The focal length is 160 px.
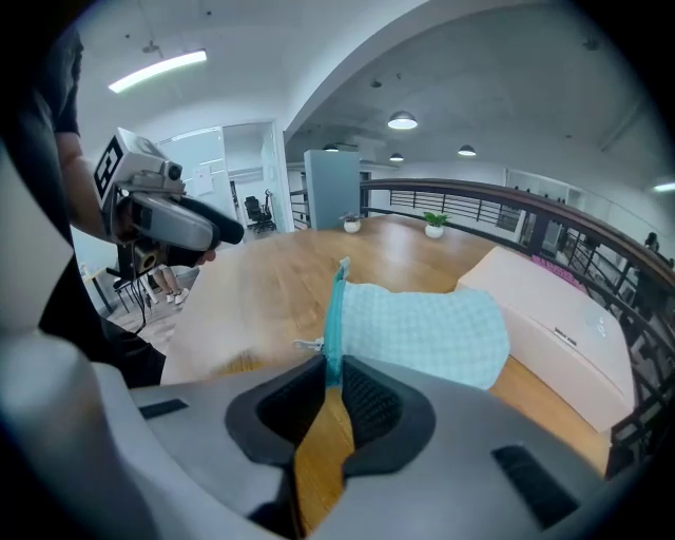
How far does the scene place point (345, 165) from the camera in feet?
1.947

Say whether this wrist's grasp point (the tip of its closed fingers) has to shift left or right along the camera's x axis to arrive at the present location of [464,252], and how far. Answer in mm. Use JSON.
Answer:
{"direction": "right", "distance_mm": 391}

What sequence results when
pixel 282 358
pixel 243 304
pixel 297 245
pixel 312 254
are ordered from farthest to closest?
pixel 297 245
pixel 312 254
pixel 243 304
pixel 282 358

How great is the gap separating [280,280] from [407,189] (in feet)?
3.231

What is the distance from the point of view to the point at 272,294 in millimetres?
285

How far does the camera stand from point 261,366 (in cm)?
16.4

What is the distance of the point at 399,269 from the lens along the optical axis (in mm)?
337

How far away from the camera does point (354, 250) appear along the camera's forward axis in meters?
0.440

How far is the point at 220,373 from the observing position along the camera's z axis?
0.150m

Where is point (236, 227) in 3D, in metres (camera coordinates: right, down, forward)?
(-0.111, -0.055, 0.155)

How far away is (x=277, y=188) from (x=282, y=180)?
258 mm

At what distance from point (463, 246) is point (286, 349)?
0.585 meters

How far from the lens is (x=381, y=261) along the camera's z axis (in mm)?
377

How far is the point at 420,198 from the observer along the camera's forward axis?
18.879 feet

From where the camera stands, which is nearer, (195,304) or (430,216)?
(195,304)

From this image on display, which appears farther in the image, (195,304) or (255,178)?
(255,178)

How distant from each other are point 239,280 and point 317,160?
514mm

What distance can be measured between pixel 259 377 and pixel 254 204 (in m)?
5.647

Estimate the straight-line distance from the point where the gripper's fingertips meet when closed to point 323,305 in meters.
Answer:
0.148

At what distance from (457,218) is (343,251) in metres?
6.633

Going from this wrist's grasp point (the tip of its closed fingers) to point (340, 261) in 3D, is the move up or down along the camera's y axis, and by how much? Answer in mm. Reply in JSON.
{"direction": "up", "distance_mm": 91}

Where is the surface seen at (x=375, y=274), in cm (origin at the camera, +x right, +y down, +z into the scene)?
(8.0, -0.4, 32.4)

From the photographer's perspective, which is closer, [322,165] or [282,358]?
[282,358]

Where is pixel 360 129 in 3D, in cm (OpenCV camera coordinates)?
(75.2, -488.3, 413.6)

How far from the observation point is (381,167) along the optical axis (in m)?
5.567

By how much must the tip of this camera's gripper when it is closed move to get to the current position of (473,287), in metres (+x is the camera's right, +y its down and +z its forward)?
(0.184, -0.039, 0.065)

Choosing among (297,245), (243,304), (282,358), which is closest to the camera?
(282,358)
